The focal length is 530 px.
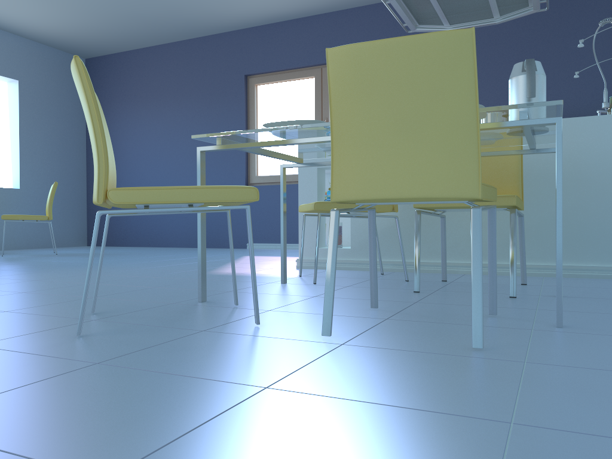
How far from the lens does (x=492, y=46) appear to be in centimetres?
488

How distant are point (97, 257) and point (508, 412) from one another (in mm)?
4291

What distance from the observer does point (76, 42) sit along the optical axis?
644 centimetres

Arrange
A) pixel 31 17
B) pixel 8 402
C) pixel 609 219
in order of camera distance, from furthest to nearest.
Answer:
pixel 31 17 → pixel 609 219 → pixel 8 402

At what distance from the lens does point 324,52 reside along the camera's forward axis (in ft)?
18.4

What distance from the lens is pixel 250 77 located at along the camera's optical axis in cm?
606

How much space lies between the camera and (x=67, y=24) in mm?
5865

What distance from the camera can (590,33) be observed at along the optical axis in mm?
4539

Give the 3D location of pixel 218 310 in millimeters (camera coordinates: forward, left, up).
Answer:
(1709, 282, -261)

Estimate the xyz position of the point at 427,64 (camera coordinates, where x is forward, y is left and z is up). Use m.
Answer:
(1.18, -0.27, 0.37)

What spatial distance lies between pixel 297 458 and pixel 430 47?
908mm

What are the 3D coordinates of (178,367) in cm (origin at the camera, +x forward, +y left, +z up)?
(103, 25, -27)

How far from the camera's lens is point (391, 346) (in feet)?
3.90

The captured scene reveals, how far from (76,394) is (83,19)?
5.83 metres

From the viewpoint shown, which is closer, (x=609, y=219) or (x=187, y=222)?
(x=609, y=219)

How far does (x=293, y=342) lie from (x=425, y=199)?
0.46m

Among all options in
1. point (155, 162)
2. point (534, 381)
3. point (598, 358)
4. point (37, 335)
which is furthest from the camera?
point (155, 162)

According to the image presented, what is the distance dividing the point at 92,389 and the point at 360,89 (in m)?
0.85

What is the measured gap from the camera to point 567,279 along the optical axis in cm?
258

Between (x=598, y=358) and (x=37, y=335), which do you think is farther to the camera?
(x=37, y=335)

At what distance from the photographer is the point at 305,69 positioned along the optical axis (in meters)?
5.76

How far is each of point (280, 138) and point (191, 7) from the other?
4.19m

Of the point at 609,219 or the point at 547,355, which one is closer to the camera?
the point at 547,355
